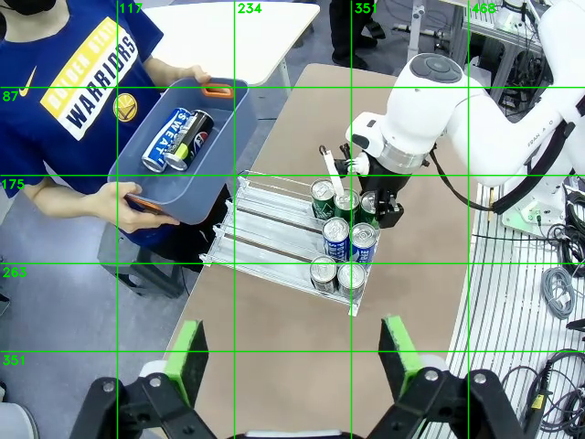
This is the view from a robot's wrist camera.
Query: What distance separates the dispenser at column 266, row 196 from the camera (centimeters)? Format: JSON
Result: {"answer_cm": 82.8}
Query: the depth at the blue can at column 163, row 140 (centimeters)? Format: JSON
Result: {"answer_cm": 58.3}
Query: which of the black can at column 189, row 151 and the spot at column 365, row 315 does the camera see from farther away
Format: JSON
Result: {"answer": "spot at column 365, row 315"}
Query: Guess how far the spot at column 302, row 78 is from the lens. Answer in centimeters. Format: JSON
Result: {"answer_cm": 101.9}
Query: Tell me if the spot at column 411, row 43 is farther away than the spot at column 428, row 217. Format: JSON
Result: {"answer": true}
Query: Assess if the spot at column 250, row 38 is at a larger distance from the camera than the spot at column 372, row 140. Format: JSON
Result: {"answer": true}
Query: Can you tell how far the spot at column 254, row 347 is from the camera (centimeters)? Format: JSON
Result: {"answer_cm": 68.1}
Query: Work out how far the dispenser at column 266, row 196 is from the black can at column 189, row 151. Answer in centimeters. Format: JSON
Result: {"answer_cm": 28.1}
